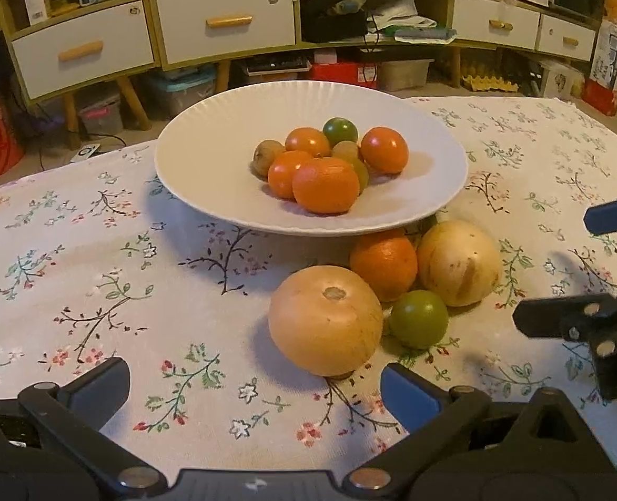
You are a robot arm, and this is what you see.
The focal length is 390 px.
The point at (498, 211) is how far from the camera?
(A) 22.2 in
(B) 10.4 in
(B)

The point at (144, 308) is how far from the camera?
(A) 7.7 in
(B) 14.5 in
(A)

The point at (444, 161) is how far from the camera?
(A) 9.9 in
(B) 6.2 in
(A)

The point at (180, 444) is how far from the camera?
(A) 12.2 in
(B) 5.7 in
(B)

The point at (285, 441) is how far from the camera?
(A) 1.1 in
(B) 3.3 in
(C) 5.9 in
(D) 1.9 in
(C)

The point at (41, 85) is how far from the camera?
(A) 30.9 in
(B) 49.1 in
(A)

